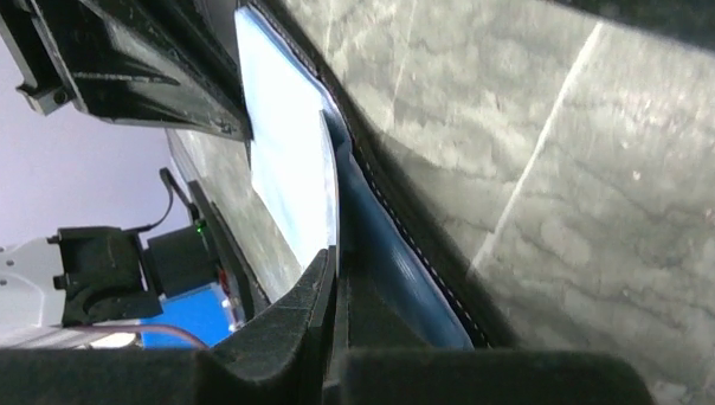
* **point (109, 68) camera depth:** 22 cm.
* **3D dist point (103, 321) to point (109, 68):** 31 cm.
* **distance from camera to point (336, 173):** 14 cm.
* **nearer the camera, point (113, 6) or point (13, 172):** Point (113, 6).
